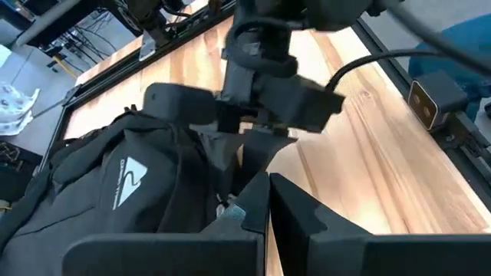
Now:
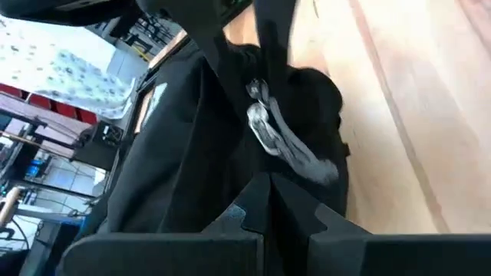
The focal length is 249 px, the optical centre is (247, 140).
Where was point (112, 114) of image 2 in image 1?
[3, 130]
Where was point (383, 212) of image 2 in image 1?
hidden
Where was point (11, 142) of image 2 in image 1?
out of view
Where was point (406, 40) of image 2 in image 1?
hidden
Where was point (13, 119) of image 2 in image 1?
out of view
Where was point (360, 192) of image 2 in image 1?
hidden
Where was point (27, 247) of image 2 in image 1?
out of view
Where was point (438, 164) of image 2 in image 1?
[318, 169]
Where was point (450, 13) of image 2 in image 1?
[325, 77]
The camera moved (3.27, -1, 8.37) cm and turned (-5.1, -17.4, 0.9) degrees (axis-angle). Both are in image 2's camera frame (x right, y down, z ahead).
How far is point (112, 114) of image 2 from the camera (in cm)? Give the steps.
In image 1: (3, 130)
Lens distortion: small
Without the rotation = (3, 130) rotated by (5.1, 17.4, -0.9) degrees = (119, 114)
Parallax in x = 119 - 112 = 7 px, too small to triangulate
Depth by eye: about 365.5 cm
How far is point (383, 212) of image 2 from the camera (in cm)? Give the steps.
In image 1: hidden, so can't triangulate
Depth by eye: about 19.7 cm
